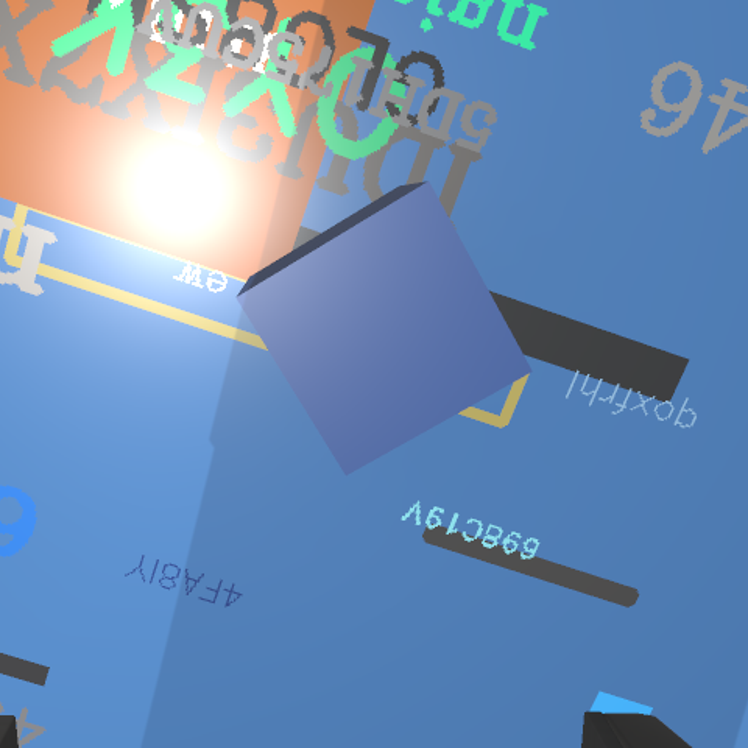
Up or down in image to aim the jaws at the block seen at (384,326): Up
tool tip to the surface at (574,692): 8.1 centimeters
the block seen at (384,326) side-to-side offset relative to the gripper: 1.2 centimeters right
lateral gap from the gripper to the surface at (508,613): 4.1 centimeters right
